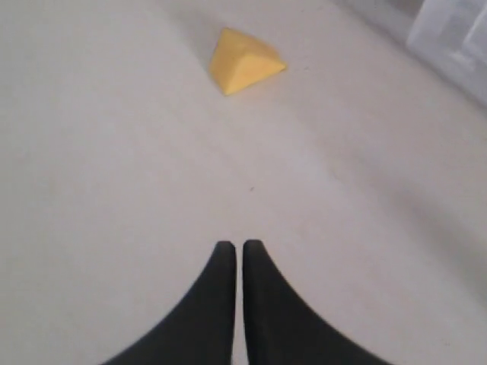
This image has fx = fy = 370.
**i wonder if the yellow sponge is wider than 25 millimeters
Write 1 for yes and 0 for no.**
1

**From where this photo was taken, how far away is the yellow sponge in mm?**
313 millimeters

